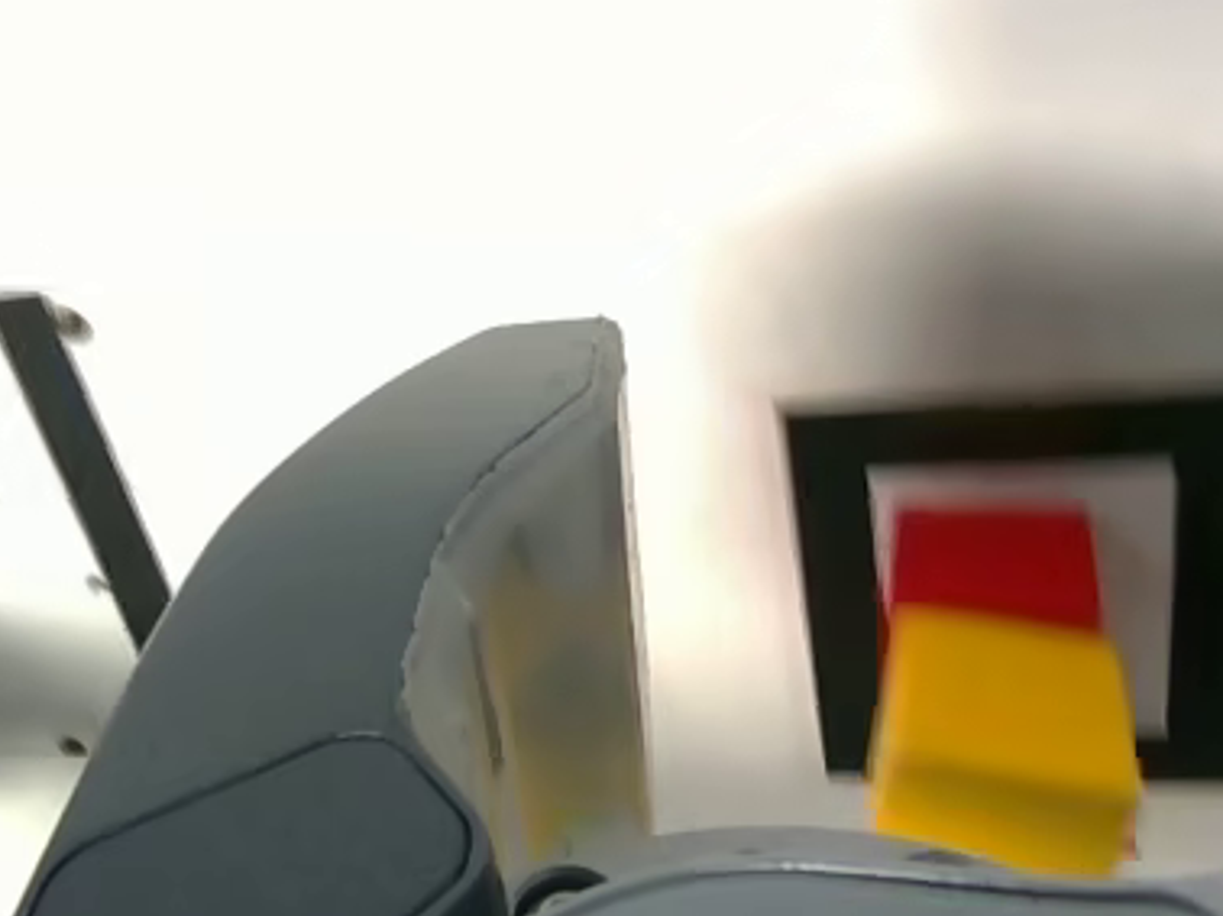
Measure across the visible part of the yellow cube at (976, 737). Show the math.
Physical span: about 4.2 cm
Edge pixels: (880, 725), (1133, 759)
Span in the image = sqrt((1133 - 880)^2 + (759 - 725)^2) = 255 px
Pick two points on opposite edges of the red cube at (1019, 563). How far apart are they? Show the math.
Physical span: about 3.9 cm
Edge pixels: (890, 553), (1093, 570)
Span in the image = sqrt((1093 - 890)^2 + (570 - 553)^2) = 204 px
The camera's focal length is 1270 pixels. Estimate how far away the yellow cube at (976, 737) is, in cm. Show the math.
Depth = focal length * physical span / span in the image = 1270 * 4.2 / 255 = 20.9 cm
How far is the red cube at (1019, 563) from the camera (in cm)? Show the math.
Depth = focal length * physical span / span in the image = 1270 * 3.9 / 204 = 24.3 cm
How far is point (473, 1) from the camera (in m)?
0.243
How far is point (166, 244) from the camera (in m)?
0.287
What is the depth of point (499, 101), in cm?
25.1
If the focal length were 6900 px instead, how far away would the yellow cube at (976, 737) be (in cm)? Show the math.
Depth = focal length * physical span / span in the image = 6900 * 4.2 / 255 = 113.6 cm
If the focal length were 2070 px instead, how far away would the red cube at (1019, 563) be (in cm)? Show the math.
Depth = focal length * physical span / span in the image = 2070 * 3.9 / 204 = 39.6 cm
